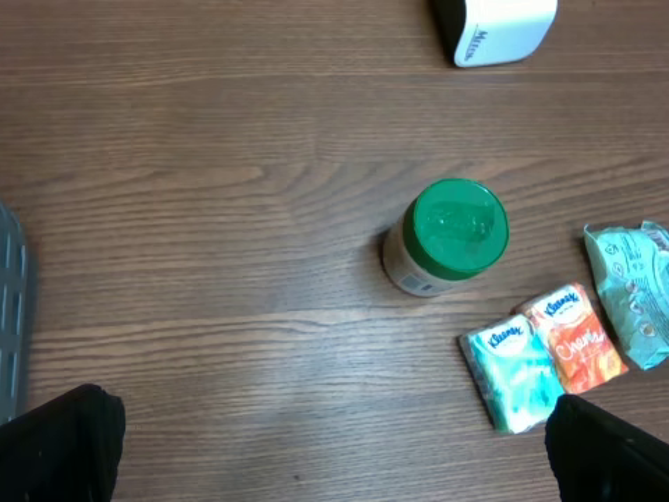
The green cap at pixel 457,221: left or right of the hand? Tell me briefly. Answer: Horizontally, the green cap at pixel 457,221 is offset from the gripper to the right.
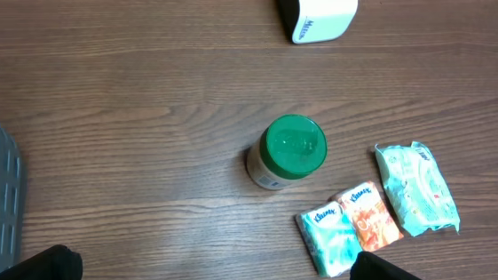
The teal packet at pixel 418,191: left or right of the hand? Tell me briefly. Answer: Horizontally, the teal packet at pixel 418,191 is offset from the gripper to the right.
